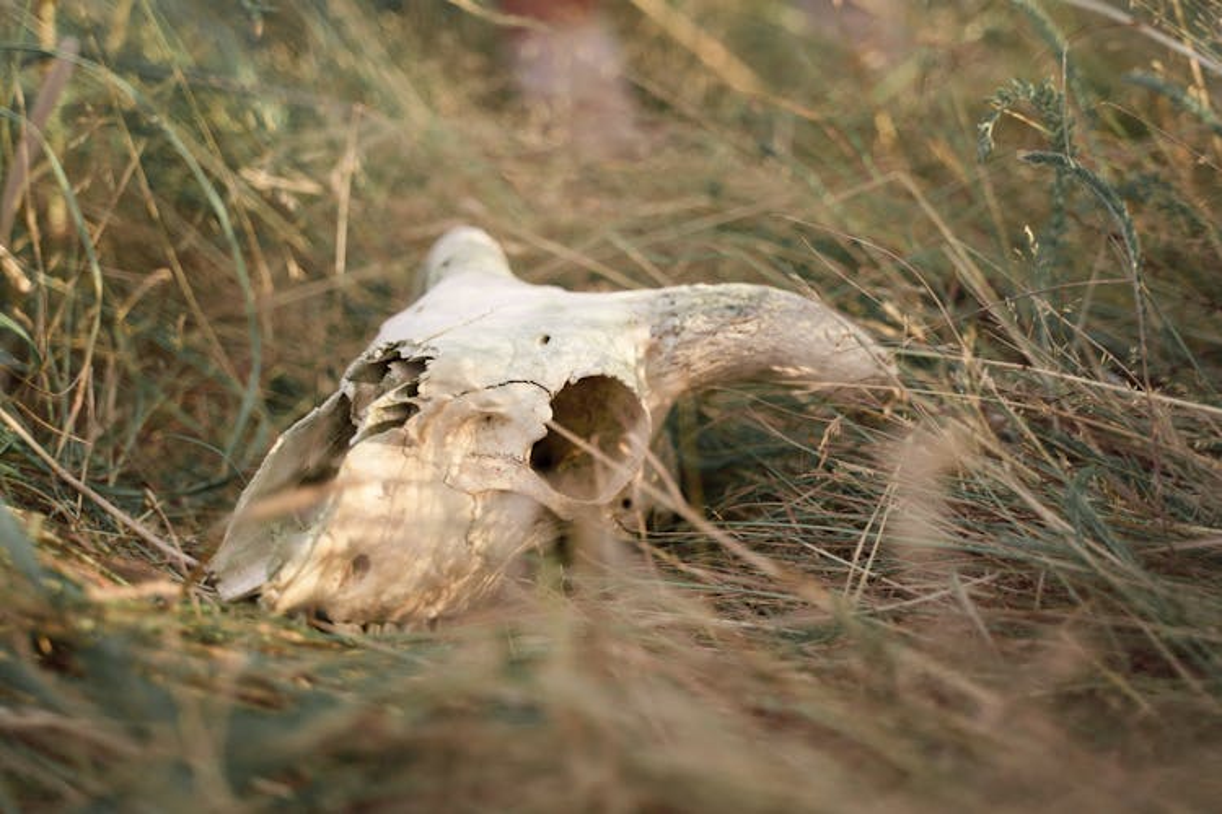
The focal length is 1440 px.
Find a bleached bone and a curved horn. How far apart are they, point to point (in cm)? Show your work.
Bleached bone: pixel (494, 437), depth ≈ 48.8 cm
Curved horn: pixel (756, 342), depth ≈ 54.2 cm
Difference in the image plane ≈ 10.0 cm
Depth difference = 54.2 − 48.8 = 5.4 cm
Total distance = √(difference in the image plane² + depth difference²) = √(10.0² + 5.4²) = 11.4 cm
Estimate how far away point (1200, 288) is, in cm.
57.8
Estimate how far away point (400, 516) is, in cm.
46.1
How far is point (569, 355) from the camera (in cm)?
50.3
